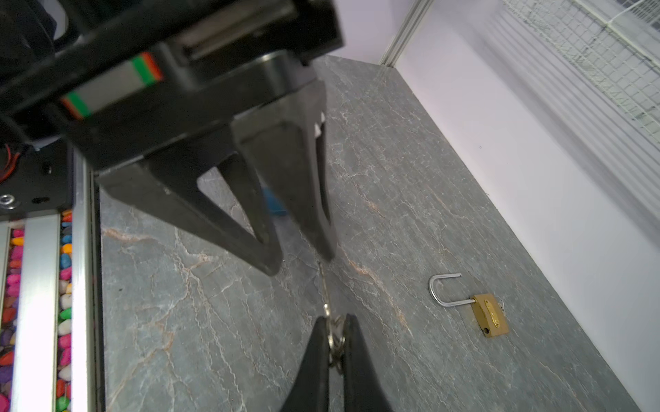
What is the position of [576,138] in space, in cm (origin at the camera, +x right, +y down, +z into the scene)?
(49.3, -11.4, 46.9)

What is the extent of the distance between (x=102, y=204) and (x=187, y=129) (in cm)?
27.0

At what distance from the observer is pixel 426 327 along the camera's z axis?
1.064 feet

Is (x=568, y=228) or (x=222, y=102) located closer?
(x=222, y=102)

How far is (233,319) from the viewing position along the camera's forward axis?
238 mm

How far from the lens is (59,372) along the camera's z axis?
0.18 meters

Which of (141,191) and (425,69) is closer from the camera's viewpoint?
(141,191)

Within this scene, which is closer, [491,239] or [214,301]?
[214,301]

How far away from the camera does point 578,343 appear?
1.447 feet

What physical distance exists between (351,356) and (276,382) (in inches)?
8.30

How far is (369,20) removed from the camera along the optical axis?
0.63 metres

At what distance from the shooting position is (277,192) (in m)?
0.08

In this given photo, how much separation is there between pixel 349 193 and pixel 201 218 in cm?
31.2

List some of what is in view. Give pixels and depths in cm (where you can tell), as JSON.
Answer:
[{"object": "padlock", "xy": [485, 316], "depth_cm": 35.8}, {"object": "key", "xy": [326, 298]}, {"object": "counter", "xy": [179, 321], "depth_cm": 21.9}]

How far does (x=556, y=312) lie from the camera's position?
18.12 inches

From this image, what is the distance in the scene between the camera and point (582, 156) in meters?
0.47

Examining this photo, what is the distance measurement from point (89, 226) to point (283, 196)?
27.1cm

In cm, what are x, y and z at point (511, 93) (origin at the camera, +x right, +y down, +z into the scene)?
(41.6, -22.9, 54.3)
